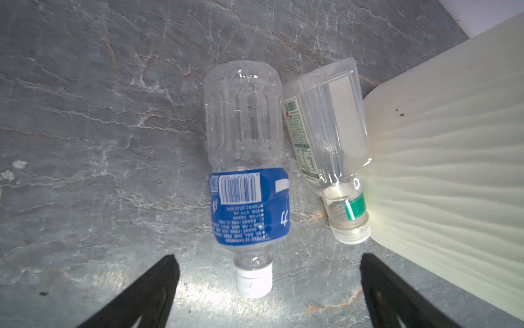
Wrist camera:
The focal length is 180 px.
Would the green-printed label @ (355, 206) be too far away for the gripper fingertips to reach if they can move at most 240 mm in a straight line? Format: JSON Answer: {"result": false}
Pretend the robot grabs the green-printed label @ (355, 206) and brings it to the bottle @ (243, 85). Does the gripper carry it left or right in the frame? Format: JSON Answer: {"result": "left"}
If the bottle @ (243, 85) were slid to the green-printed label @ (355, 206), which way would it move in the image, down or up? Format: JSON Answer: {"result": "down"}
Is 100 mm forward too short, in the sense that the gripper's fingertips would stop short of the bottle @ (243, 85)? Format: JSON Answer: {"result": false}
